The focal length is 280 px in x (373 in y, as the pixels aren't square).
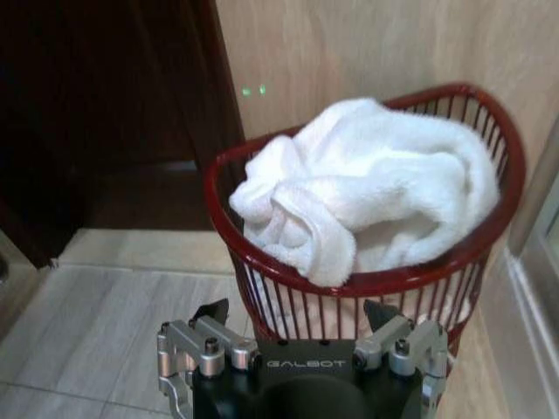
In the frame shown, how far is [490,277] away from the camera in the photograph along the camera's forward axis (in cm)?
55.9

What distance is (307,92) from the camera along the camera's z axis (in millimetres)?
459

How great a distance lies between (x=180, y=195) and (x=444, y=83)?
661mm

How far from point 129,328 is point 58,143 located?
1.449 feet

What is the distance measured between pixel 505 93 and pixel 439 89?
97 millimetres

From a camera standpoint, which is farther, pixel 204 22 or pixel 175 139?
pixel 175 139

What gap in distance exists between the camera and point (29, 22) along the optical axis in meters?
0.605

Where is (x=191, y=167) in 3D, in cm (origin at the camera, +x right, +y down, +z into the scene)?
(-23.6, -9.4, 73.1)

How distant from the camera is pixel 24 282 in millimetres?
912

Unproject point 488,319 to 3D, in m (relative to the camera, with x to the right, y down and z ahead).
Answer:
(0.402, 0.153, 0.543)

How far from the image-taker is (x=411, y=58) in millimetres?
403

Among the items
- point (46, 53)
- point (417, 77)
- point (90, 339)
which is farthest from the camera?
point (90, 339)

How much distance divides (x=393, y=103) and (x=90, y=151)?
78.4cm

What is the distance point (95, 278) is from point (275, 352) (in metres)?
0.918

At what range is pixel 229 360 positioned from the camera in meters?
0.132

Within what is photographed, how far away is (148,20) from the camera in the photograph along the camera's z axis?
0.552m

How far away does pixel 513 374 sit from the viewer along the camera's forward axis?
0.465m

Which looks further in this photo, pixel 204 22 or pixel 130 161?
pixel 130 161

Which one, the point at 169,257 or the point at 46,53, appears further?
the point at 169,257

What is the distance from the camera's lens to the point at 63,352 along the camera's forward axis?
72.8 cm

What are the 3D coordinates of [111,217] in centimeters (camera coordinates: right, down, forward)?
(-55.7, 0.6, 90.8)

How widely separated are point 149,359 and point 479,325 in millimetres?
739

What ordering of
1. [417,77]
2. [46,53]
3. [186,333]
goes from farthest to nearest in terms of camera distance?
[46,53] > [417,77] > [186,333]
